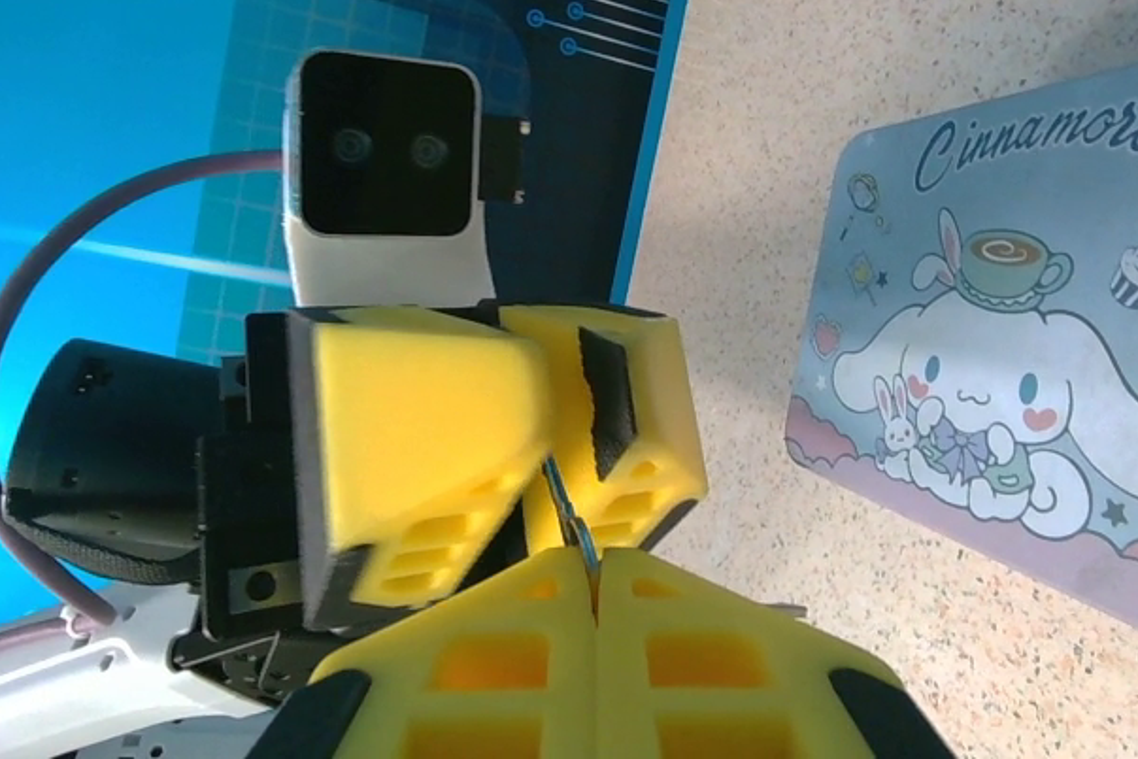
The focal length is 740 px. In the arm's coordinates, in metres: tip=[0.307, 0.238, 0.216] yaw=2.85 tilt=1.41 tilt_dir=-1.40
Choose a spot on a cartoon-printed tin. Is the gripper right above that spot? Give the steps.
Cartoon-printed tin: at (991, 380)
Where the gripper would land: right of the image
Offset right in the image ≈ -0.037 m
Offset up in the image ≈ 0.078 m
Image right, in the arm's axes = (cos(yaw), sin(yaw)) = (cos(2.85), sin(2.85)) = (-0.958, 0.287)
Image up, in the arm's axes = (-sin(yaw), cos(yaw)) = (-0.287, -0.958)
Move = offset right × image right + offset up × image up = -0.037 × (-0.958, 0.287) + 0.078 × (-0.287, -0.958) = (0.013, -0.085) m
New position = tip + move = (0.307, 0.238) + (0.013, -0.085) = (0.320, 0.153) m
Length of the move = √(0.013² + (-0.085)²) = 0.086 m
Lined up (within 0.02 m)? 0.086 ≥ 0.02, so no
